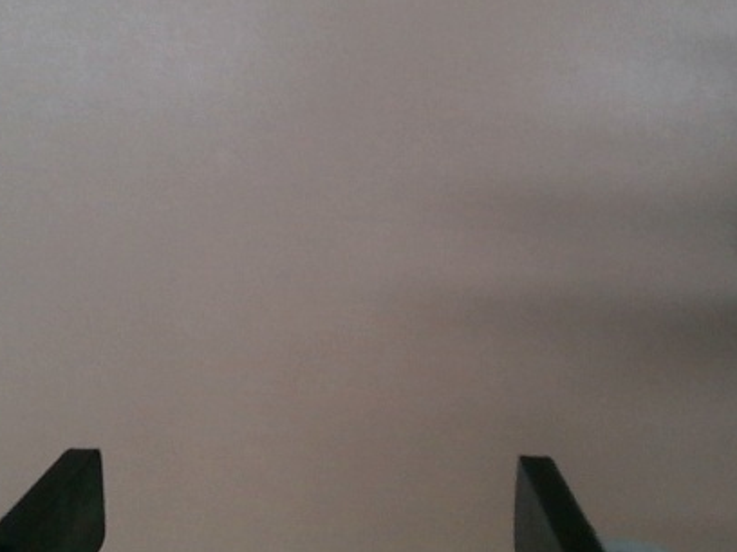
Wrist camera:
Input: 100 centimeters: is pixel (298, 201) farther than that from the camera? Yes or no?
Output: No
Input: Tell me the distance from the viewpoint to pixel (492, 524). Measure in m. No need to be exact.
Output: 0.67 meters
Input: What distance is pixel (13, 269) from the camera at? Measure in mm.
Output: 599 millimeters
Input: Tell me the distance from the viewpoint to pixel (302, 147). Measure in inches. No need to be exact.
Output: 23 inches
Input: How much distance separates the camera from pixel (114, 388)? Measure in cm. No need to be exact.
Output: 63 centimeters
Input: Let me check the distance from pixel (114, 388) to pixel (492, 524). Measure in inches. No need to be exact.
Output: 15 inches
